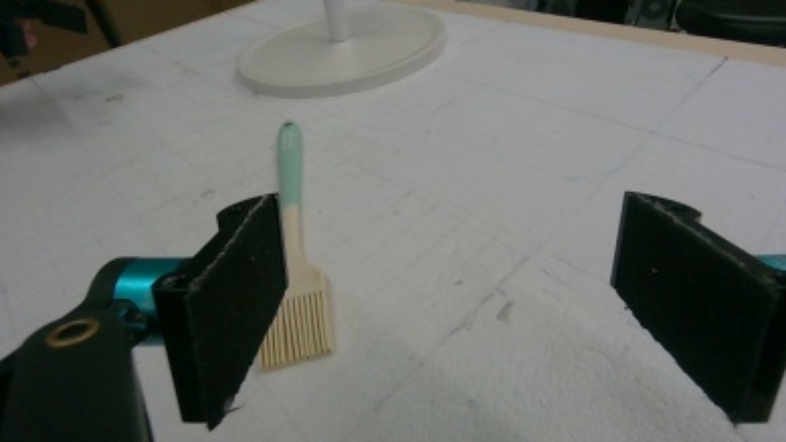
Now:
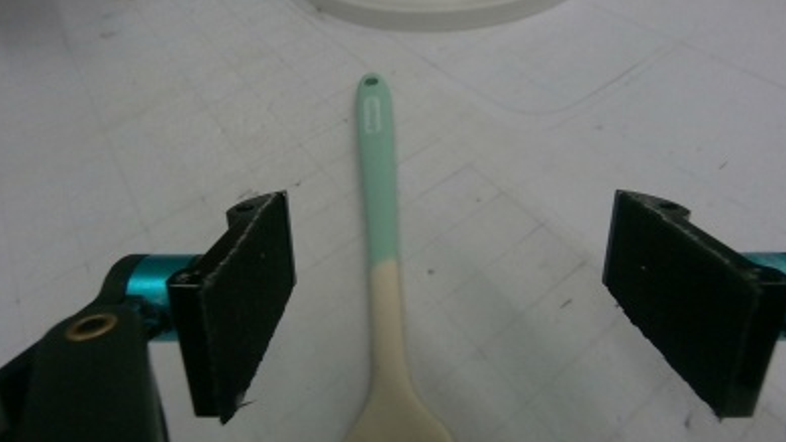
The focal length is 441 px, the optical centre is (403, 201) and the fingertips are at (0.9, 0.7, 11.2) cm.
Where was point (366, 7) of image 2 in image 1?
[286, 85]
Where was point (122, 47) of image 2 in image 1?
[114, 128]
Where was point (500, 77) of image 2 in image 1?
[372, 114]
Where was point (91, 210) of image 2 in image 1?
[100, 215]
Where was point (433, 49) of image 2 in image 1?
[331, 105]
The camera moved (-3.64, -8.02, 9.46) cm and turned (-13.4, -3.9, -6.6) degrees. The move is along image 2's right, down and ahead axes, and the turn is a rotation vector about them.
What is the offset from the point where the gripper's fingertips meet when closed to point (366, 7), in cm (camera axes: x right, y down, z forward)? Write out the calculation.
Match in image 1: (286, 85)
Lens distortion: small
Without the rotation = (286, 85) rotated by (13.4, 3.9, 6.6) degrees = (329, -44)
Parallax in y = -44 - 7 = -51 px
Pixels from centre = -44 - 201 = -245 px
Depth = (focal length * move down - pixels from centre * move ahead) / parallax = (441 * (-8.02) - (-245) * 9.46) / (-51) = (-3536.82 - (-2317.7)) / (-51) = -1219.12 / (-51) = 23.9 cm
Right of the camera = (x - centre x) * depth / focal length = (366 - 403) * 23.9 / 441 = -2.0 cm
Down from the camera = (y - centre y) * depth / focal length = (7 - 201) * 23.9 / 441 = -10.5 cm
From the fingertips = (right, down, depth) - fingertips = (-2.0, -10.5, 23.9) - (0.9, 0.7, 11.2) = (-2.9, -11.2, 12.7) cm
Is that point where the fingertips would close? no
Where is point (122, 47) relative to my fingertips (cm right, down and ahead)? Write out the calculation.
Match in image 1: (114, 128)
Lens distortion: small
Without the rotation = (114, 128) rotated by (13.4, 3.9, 6.6) degrees = (152, -12)
Parallax in y = -12 - 47 = -59 px
Pixels from centre = -12 - 201 = -213 px
Depth = (focal length * move down - pixels from centre * move ahead) / parallax = (441 * (-8.02) - (-213) * 9.46) / (-59) = (-3536.82 - (-2014.98)) / (-59) = -1521.84 / (-59) = 25.8 cm
Right of the camera ≈ -16.6 cm
Down from the camera ≈ -9.2 cm
From the fingertips = (right, down, depth) - fingertips = (-16.6, -9.2, 25.8) - (0.9, 0.7, 11.2) = (-17.5, -9.9, 14.6) cm
Is that point where the fingertips would close? no
